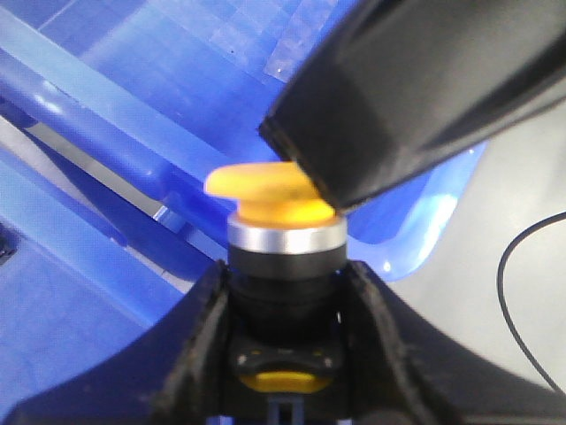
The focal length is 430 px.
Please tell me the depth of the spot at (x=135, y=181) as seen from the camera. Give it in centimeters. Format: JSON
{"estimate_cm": 20.4}
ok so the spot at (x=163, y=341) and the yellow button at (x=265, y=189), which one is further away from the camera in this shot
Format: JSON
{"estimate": "yellow button at (x=265, y=189)"}
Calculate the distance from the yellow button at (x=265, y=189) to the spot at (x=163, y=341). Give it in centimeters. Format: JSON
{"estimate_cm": 3.9}
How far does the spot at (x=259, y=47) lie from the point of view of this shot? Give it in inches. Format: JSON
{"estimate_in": 15.9}
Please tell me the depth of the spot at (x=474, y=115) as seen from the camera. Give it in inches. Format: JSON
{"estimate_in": 3.1}
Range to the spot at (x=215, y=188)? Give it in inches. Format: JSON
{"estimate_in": 4.1}
